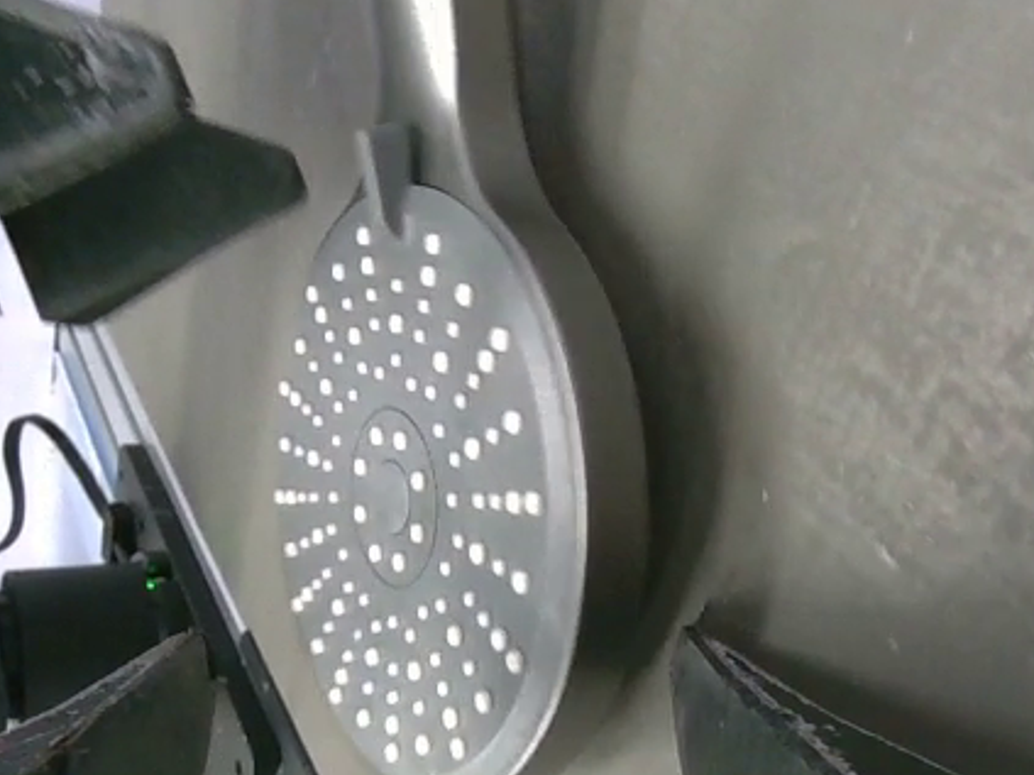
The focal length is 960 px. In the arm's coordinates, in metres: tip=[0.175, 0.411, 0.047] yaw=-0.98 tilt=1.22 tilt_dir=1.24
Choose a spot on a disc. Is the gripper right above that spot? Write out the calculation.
Disc: at (424, 521)
Going straight down, the gripper lands at: (503, 650)
Offset right in the picture: about -0.024 m
Offset up in the picture: about 0.021 m
Picture right, in the arm's axes = (cos(yaw), sin(yaw)) = (cos(-0.98), sin(-0.98)) = (0.557, -0.830)
Picture up, in the arm's axes = (-sin(yaw), cos(yaw)) = (0.830, 0.557)
Move = offset right * picture right + offset up * picture up = -0.024 * (0.557, -0.830) + 0.021 * (0.830, 0.557) = (0.004, 0.032) m
Goal = tip + move = (0.175, 0.411) + (0.004, 0.032) = (0.179, 0.443) m
Length of the move = sqrt(0.004^2 + 0.032^2) = 0.032 m
Lined up (within 0.02 m)? 0.032 >= 0.02, so no
